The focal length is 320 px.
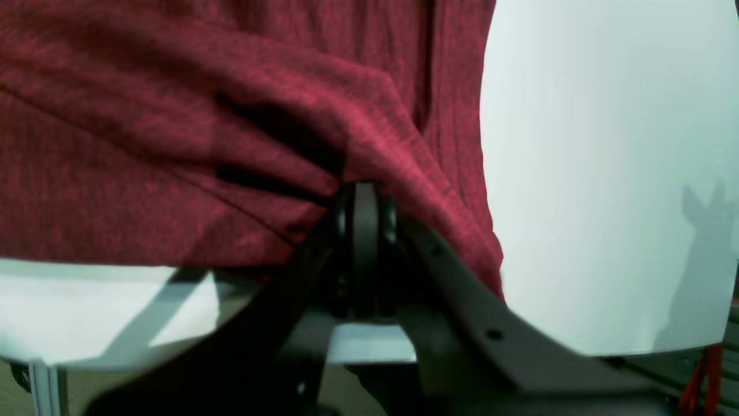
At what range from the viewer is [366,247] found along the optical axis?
0.303 ft

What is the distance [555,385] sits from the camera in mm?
46

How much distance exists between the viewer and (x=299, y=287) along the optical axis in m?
0.070

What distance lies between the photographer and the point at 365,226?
0.304ft

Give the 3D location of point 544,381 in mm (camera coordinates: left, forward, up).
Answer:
(-26, 47, -26)

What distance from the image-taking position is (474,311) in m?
0.061

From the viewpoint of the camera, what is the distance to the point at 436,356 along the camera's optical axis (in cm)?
7.2

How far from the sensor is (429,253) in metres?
0.079

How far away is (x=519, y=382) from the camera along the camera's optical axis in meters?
0.046

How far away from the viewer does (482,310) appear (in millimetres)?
62
